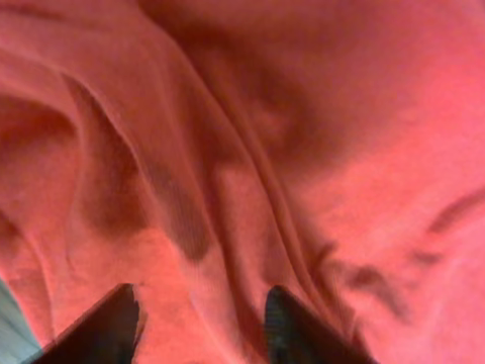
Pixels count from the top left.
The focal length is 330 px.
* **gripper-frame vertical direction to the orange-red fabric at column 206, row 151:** up
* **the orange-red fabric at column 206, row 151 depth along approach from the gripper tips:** 4 centimetres
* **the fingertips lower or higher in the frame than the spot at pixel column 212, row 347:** higher
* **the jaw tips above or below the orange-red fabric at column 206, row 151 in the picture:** below
